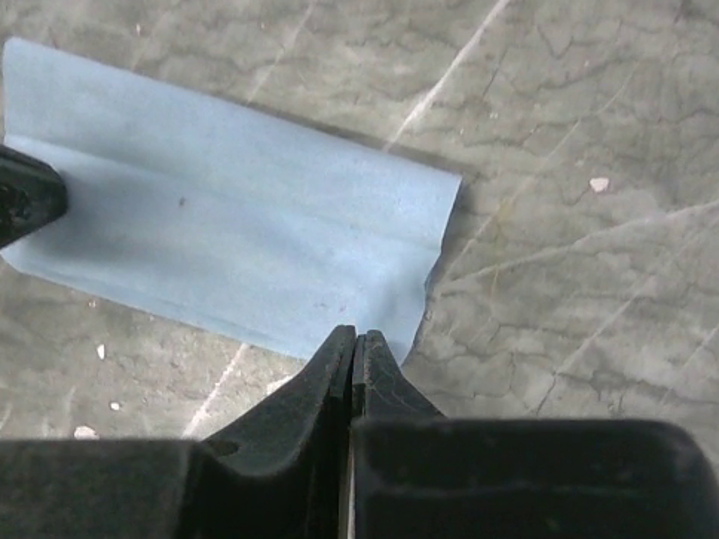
Query: I'd like the distance from the camera to the spot at pixel <589, 144>. Measure in m. Answer in a sentence.
Result: The distance between the lens and the spot at pixel <589, 144> is 0.15m.
Query: For this image, determine the depth of the spot at pixel <201, 146>. Measure in m. Tell me briefly.
Result: The depth of the spot at pixel <201, 146> is 0.17m.
Query: So how far away from us is the spot at pixel <24, 202> in this picture (m)? Answer in a sentence.
Result: The photo places the spot at pixel <24, 202> at a depth of 0.16m.
Query: For the log: distance between the spot at pixel <80, 382> and the spot at pixel <589, 144> (m)? Answer in a sentence.
Result: The segment joining the spot at pixel <80, 382> and the spot at pixel <589, 144> has a length of 0.17m.
Query: Kindly provide the distance between the spot at pixel <281, 210> and the spot at pixel <24, 202>. Measure in m. Answer in a sentence.
Result: The spot at pixel <24, 202> lies at a distance from the spot at pixel <281, 210> of about 0.07m.
Query: From the camera, how far is the spot at pixel <14, 88> (m)? Answer in a sentence.
Result: Seen from the camera, the spot at pixel <14, 88> lies at a depth of 0.18m.
